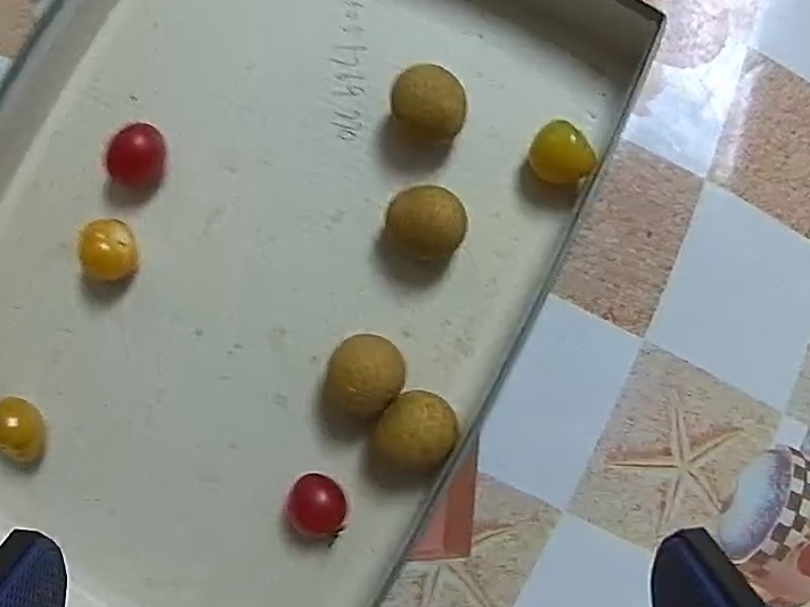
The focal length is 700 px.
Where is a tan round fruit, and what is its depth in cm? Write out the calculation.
Position in the image: (363, 375)
Edge pixels: (356, 419), (373, 333)
Apparent size = √((373 - 356)² + (419 - 333)²) = 88 px
Actual size ≈ 2.8 cm
Distance = focal length · actual size / apparent size = 700 · 2.8 / 88 = 22.3 cm
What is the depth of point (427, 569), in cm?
23.7
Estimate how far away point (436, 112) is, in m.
0.223
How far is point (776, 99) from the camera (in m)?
0.234
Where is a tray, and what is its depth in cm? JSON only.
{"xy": [250, 5], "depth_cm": 25.7}
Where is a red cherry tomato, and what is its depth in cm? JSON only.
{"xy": [136, 148], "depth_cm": 23.6}
